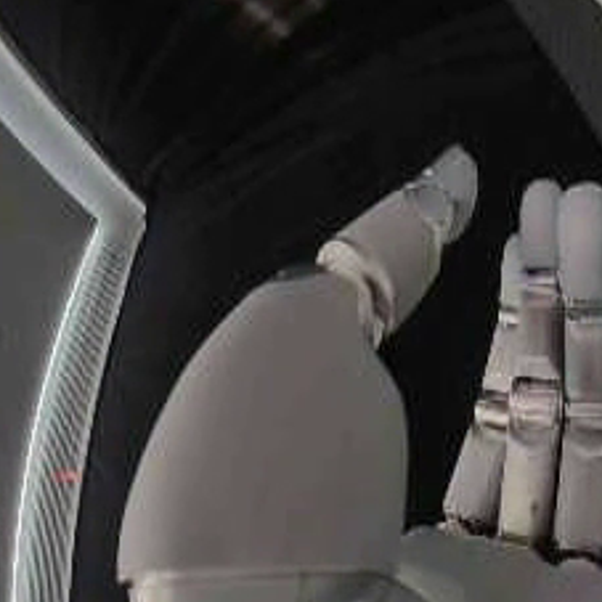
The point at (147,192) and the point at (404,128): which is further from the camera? the point at (147,192)
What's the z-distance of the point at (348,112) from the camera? 1167 mm
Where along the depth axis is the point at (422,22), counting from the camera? 1130 mm
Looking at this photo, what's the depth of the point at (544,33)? 377 mm
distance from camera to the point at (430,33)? 1076 mm
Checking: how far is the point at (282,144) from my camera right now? 1354 mm
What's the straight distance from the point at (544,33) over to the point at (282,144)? 1070 mm
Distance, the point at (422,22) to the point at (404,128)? 477 mm
